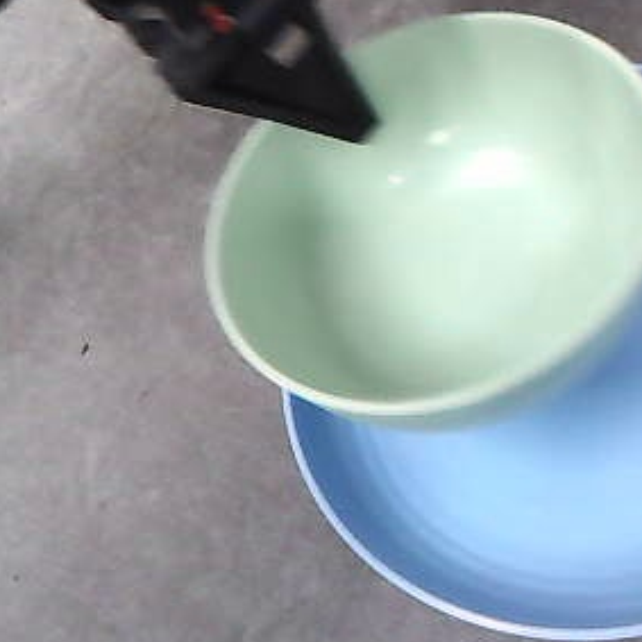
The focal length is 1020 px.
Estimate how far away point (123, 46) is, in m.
0.521
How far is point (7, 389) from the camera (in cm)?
44.5
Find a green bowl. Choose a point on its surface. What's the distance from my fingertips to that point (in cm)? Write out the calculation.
Where the fingertips would meet: pixel (305, 539), depth ≈ 12.3 cm
Green bowl: pixel (423, 275), depth ≈ 33.6 cm
Ahead = object depth - fingertip depth = 33.6 - 12.3 = 21.3 cm
Right of the fingertips ≈ 4.1 cm
Down from the fingertips ≈ -3.6 cm
Total distance = sqrt(ahead^2 + right^2 + down^2) = sqrt(21.3^2 + 4.1^2 + (-3.6)^2) = 22.0 cm
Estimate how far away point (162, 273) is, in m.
0.438
